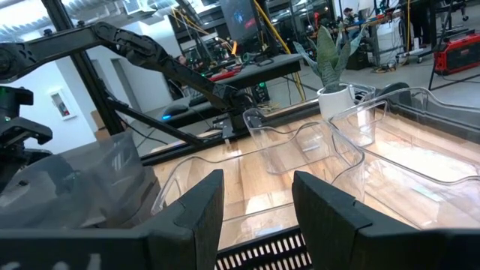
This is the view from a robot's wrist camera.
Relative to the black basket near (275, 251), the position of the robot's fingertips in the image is higher.
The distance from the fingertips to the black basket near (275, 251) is 19 cm.
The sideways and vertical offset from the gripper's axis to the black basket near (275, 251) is 3 cm to the right and 15 cm down.
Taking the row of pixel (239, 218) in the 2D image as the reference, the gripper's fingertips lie above it.
